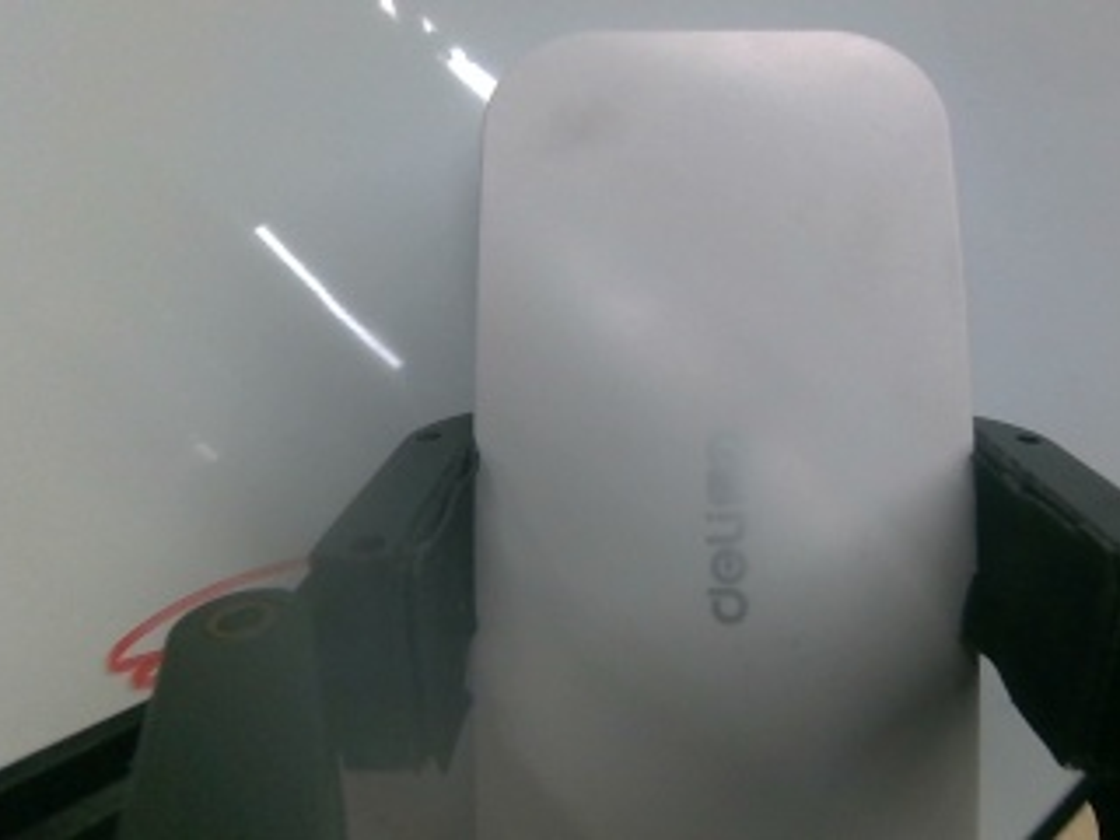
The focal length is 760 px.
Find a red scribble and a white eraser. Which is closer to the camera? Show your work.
Red scribble: at (278, 568), depth ~ 12.4 cm
White eraser: at (726, 673), depth ~ 8.5 cm
Comparison: 8.5 < 12.4
Closer: white eraser
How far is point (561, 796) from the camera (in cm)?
8.6
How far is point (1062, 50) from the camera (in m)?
0.13
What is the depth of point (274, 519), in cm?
12.5
